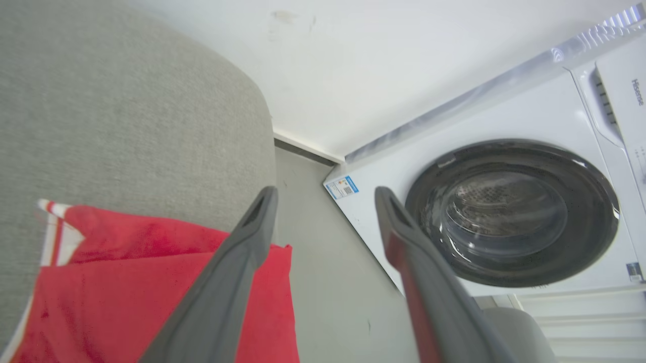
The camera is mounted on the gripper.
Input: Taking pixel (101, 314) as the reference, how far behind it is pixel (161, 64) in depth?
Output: Approx. 0.120 m
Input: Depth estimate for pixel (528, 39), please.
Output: Approx. 0.517 m
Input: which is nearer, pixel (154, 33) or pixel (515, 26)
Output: Pixel (154, 33)
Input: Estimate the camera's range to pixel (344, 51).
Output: Approx. 0.523 m
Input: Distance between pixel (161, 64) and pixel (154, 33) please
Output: Approx. 0.049 m
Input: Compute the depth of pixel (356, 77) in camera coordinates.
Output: Approx. 0.587 m
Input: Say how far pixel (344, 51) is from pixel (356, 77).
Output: Approx. 0.079 m
